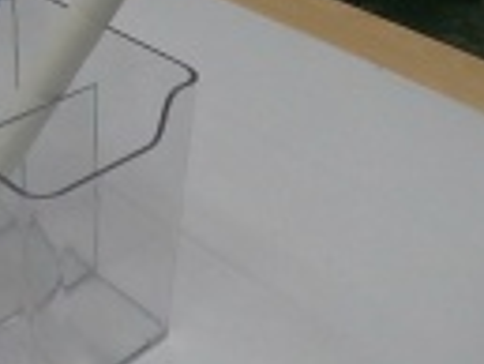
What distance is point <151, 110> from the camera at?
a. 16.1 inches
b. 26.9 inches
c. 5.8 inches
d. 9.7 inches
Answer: d.
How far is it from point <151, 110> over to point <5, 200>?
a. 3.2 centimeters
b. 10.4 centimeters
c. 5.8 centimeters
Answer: c.
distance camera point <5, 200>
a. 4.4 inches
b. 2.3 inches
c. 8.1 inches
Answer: c.
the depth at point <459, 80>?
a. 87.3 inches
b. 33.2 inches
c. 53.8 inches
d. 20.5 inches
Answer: d.
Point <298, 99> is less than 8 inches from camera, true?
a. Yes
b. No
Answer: b.
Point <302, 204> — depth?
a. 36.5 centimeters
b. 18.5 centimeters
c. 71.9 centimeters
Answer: a.
